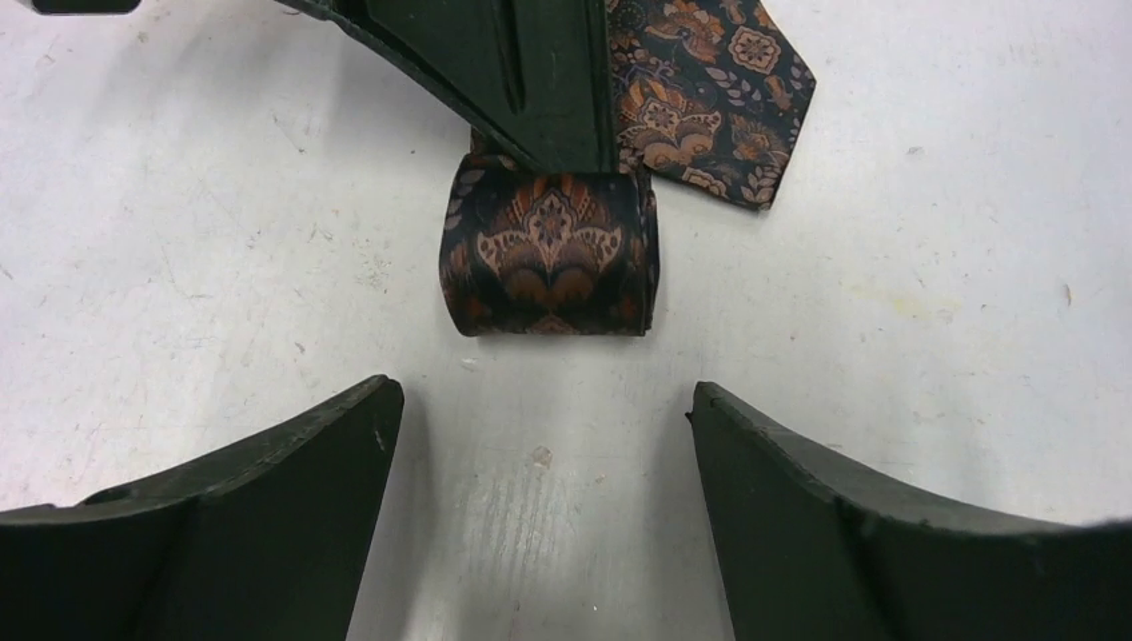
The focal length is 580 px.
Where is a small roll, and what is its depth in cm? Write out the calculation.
Position in the image: (547, 243)
Endpoints: (441, 245), (656, 245)
Apparent span = 656 - 441 = 215 px
Physical span ~ 5.1 cm
Distance = focal length * physical span / apparent span = 580 * 5.1 / 215 = 13.8 cm
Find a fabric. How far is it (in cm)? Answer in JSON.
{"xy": [713, 79], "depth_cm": 18.1}
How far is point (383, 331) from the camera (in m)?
0.166
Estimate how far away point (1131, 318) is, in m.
0.151
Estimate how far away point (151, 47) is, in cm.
21.5
